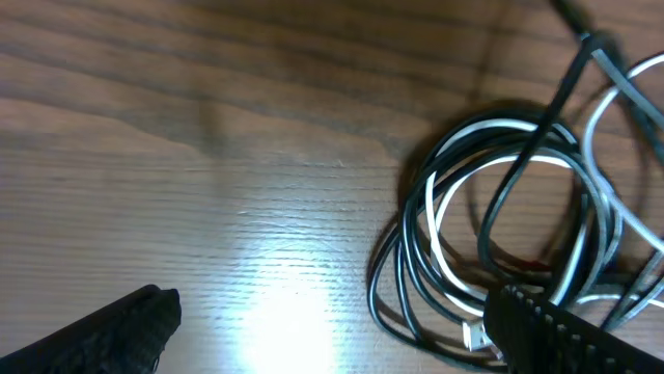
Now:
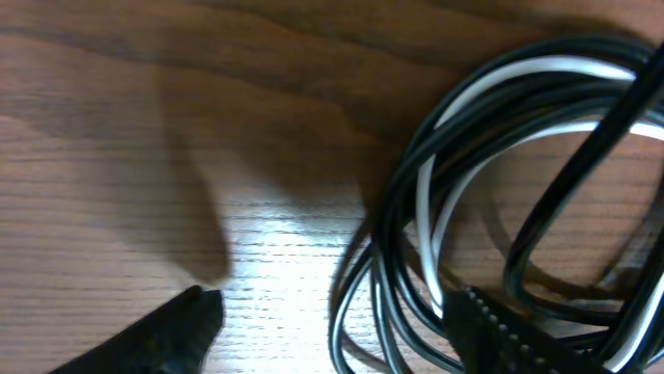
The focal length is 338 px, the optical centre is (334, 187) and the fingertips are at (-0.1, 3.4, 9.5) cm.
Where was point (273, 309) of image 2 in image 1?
[328, 274]
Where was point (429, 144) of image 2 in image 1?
[432, 165]
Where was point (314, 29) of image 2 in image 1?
[368, 100]
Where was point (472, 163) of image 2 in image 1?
[456, 178]
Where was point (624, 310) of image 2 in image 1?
[553, 274]
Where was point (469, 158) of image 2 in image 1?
[455, 175]
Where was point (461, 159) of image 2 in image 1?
[450, 175]
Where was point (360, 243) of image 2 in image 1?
[389, 229]
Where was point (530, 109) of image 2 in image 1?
[487, 147]
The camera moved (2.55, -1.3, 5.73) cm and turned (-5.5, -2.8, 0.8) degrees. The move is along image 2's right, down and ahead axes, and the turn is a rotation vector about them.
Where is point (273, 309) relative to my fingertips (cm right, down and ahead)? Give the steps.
In image 1: (328, 274)
Lens distortion: small
With the camera's turn undone = (328, 274) rotated by (5.5, 2.8, -0.8) degrees = (345, 240)
Disparity in x = 345 - 273 = 72 px
Pixels from centre = 345 - 334 = 11 px
Depth = (focal length * move right - pixels from centre * move ahead) / disparity = (338 * 2.55 - 11 * 5.73) / 72 = (861.9 - 63.03) / 72 = 798.87 / 72 = 11.1 cm
Right of the camera = (x - centre x) * depth / focal length = (273 - 334) * 11.1 / 338 = -2.0 cm
Down from the camera = (y - centre y) * depth / focal length = (309 - 187) * 11.1 / 338 = 4.0 cm
From the fingertips = (right, down, depth) - fingertips = (-2.0, 4.0, 11.1) - (-0.1, 3.4, 9.5) = (-1.9, 0.6, 1.6) cm
Between the fingers? maybe
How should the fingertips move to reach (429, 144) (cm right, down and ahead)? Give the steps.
In image 1: (432, 165)
Lens distortion: small
With the camera's turn undone = (432, 165) rotated by (5.5, 2.8, -0.8) degrees = (451, 130)
Disparity in x = 451 - 429 = 22 px
Pixels from centre = 451 - 334 = 117 px
Depth = (focal length * move right - pixels from centre * move ahead) / disparity = (338 * 2.55 - 117 * 5.73) / 22 = (861.9 - 670.41) / 22 = 191.49 / 22 = 8.7 cm
Right of the camera = (x - centre x) * depth / focal length = (429 - 334) * 8.7 / 338 = 2.4 cm
Down from the camera = (y - centre y) * depth / focal length = (144 - 187) * 8.7 / 338 = -1.1 cm
From the fingertips = (right, down, depth) - fingertips = (2.4, -1.1, 8.7) - (-0.1, 3.4, 9.5) = (2.5, -4.5, -0.8) cm
Between the fingers? no
